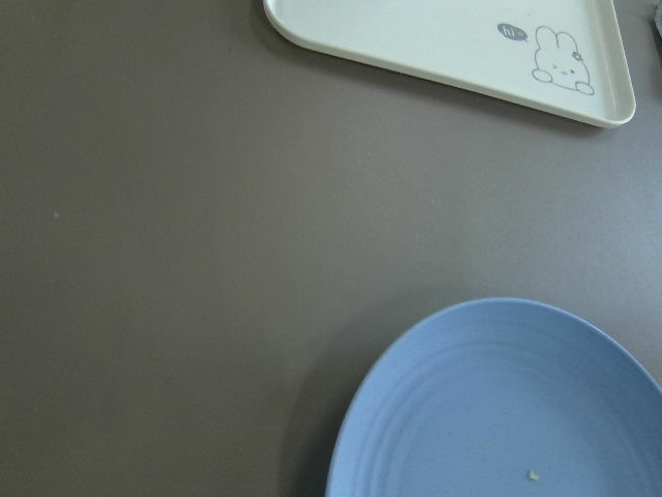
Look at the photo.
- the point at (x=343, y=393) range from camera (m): 0.257
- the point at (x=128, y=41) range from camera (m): 0.294
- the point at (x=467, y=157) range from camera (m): 0.338
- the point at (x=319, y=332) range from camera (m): 0.265
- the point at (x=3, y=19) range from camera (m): 0.277
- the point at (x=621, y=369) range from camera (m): 0.283
